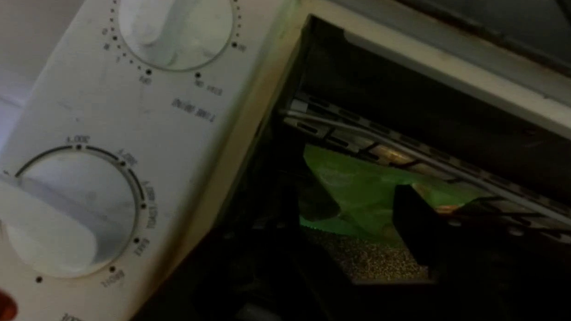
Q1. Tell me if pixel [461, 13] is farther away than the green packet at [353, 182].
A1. No.

